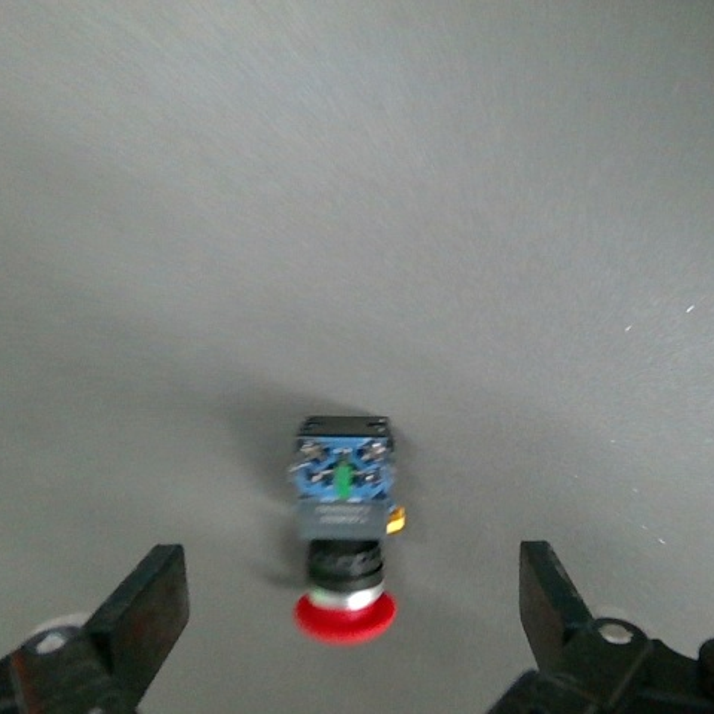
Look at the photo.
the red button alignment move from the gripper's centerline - 0.7cm to the left, 3.5cm down
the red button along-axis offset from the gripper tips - 4.6cm
